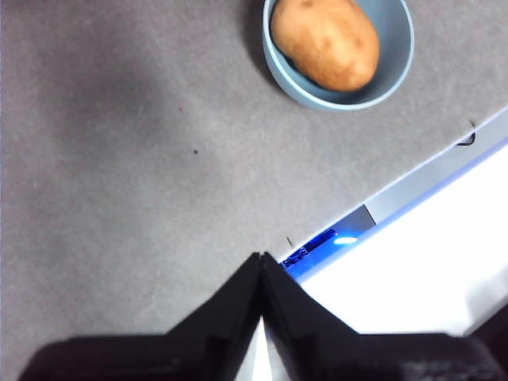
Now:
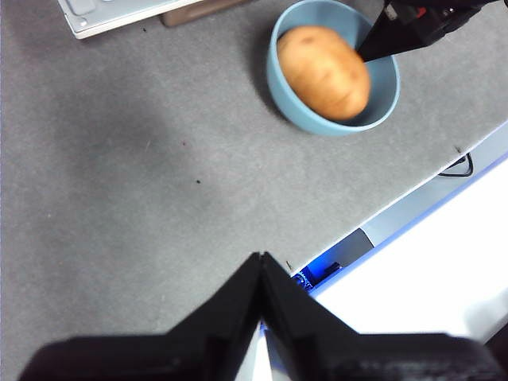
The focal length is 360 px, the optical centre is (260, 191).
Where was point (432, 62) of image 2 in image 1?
[452, 25]
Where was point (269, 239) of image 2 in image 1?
[269, 214]
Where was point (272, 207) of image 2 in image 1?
[274, 181]
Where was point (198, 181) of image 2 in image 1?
[195, 152]
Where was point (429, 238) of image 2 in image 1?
[436, 216]
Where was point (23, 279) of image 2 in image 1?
[9, 252]
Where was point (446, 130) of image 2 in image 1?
[461, 102]
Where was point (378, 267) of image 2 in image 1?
[382, 245]
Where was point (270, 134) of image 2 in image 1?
[274, 101]
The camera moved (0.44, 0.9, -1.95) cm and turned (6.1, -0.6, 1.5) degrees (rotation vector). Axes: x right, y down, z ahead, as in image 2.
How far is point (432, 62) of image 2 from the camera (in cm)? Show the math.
Same point in image 1: (452, 25)
Lens distortion: small
Corrected for the turn = (452, 25) rotated by (-6.1, 0.6, -1.5) degrees = (445, 64)
Parallax in x = 445 − 432 = 13 px
Pixels from centre = 445 − 260 = 185 px
Depth = (focal length × move right − pixels from centre × move ahead) / parallax = (360 × 0.44 − 185 × (-1.95)) / 13 = (158.4 − (-360.75)) / 13 = 519.15 / 13 = 39.9 cm
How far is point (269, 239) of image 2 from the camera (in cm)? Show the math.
Same point in image 1: (269, 214)
Lens distortion: small
Corrected for the turn = (269, 214) rotated by (-6.1, 0.6, -1.5) degrees = (274, 253)
Parallax in y = 253 − 239 = 14 px
Pixels from centre = 253 − 191 = 62 px
Depth = (focal length × move down − pixels from centre × move ahead) / parallax = (360 × 0.9 − 62 × (-1.95)) / 14 = (324 − (-120.9)) / 14 = 444.9 / 14 = 31.8 cm
